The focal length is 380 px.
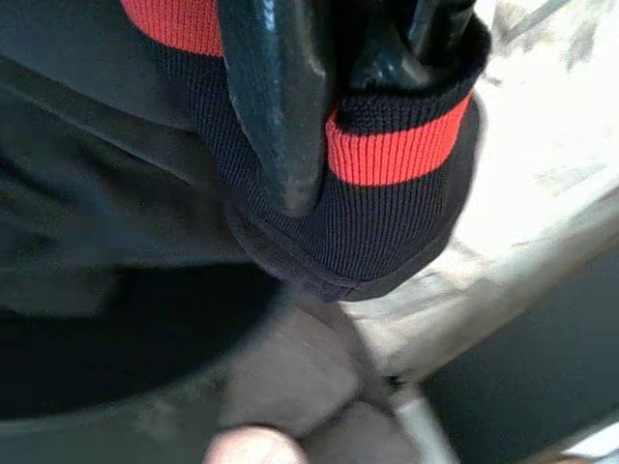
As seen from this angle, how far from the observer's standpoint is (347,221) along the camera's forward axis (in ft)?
0.250

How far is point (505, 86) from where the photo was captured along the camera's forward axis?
89.4 centimetres

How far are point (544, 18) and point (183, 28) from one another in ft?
3.306

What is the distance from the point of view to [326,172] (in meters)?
0.069

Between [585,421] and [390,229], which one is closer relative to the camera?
[390,229]

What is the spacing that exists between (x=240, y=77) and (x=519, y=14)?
0.971 m

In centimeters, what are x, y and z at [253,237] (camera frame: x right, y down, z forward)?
(-1.8, 0.0, 12.0)

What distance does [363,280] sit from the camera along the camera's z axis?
0.094 metres

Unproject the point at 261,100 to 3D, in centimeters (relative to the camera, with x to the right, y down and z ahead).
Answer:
(-0.8, -2.1, 6.0)

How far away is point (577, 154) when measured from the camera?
1.069 meters

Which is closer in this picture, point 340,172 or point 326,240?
point 340,172

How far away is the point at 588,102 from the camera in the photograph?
3.199 feet

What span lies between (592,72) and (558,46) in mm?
135

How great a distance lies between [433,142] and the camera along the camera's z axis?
6.3 centimetres

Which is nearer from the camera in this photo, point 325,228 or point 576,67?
point 325,228

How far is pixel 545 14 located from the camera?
2.681 feet

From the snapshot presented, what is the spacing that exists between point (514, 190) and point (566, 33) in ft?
1.312

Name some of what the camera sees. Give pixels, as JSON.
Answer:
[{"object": "red band", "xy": [397, 156]}]
